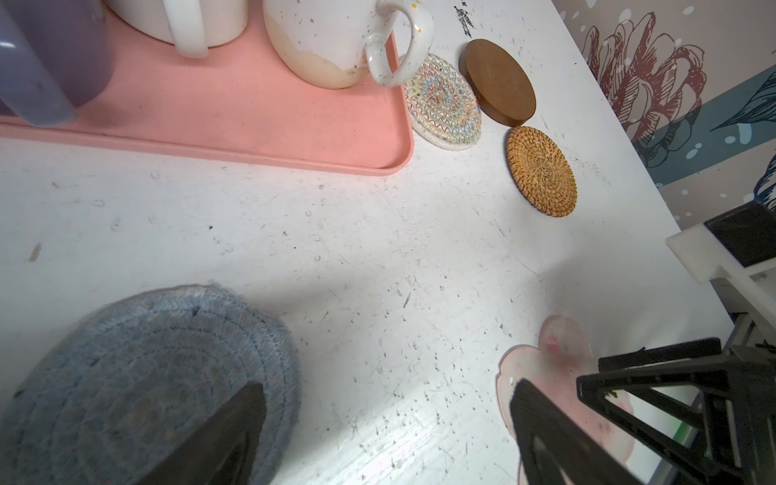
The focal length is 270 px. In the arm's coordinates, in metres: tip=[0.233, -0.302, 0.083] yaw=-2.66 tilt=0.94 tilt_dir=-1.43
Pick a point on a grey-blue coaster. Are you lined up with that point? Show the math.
Grey-blue coaster: pixel (139, 378)
Spot straight below the gripper: (330, 380)
Offset right in the image ~ -0.087 m
Offset up in the image ~ 0.005 m
Image right, in the arm's axes = (cos(yaw), sin(yaw)) = (cos(-2.66), sin(-2.66)) = (-0.886, -0.463)
Image up, in the arm's axes = (-sin(yaw), cos(yaw)) = (0.463, -0.886)
Move = offset right * image right + offset up * image up = -0.087 * (-0.886, -0.463) + 0.005 * (0.463, -0.886) = (0.079, 0.036) m
New position = tip + move = (0.233, -0.302) + (0.079, 0.036) = (0.312, -0.266) m
Length of the move = sqrt(0.079**2 + 0.036**2) = 0.087 m
Lined up (within 0.02 m)? 0.087 >= 0.02, so no
